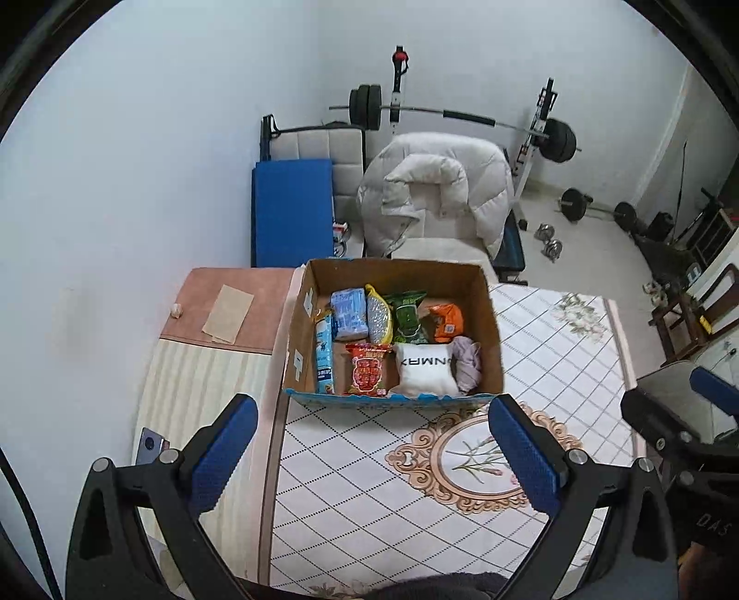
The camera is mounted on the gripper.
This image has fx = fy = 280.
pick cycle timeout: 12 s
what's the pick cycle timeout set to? 12 s
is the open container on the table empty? No, it has several packets and soft items in it.
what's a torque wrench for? It tightens a bolt or nut to a set torque.
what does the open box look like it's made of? Brown cardboard
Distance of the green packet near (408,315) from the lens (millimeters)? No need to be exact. ~514 mm.
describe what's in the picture A gripper's arms reach over a patterned table holding an open box of snack packets, with a puffer jacket on a chair and a barbell on a rack behind.
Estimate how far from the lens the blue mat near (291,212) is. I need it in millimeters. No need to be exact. ~945 mm.
